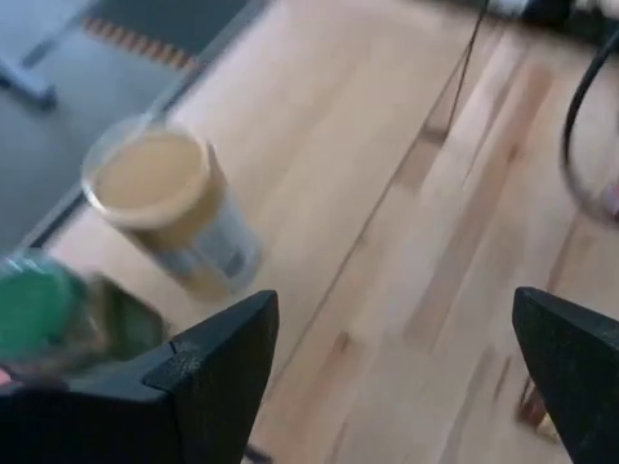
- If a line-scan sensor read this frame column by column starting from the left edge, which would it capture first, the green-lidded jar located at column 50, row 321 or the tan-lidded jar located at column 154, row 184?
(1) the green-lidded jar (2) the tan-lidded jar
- 1
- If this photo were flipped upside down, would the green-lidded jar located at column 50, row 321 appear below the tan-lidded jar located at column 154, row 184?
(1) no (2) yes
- 1
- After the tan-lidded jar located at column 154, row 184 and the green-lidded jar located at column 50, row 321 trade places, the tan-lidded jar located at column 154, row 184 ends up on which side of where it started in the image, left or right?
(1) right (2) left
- 2
